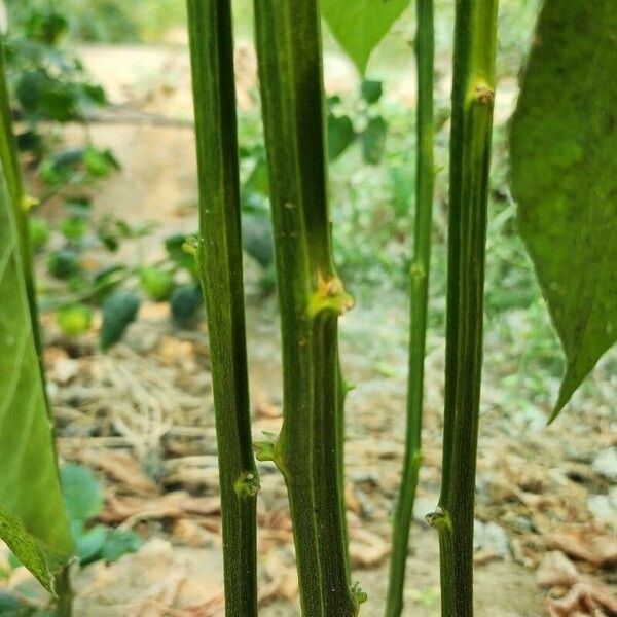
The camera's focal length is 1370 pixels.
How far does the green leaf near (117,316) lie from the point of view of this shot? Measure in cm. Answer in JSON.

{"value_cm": 117.3}

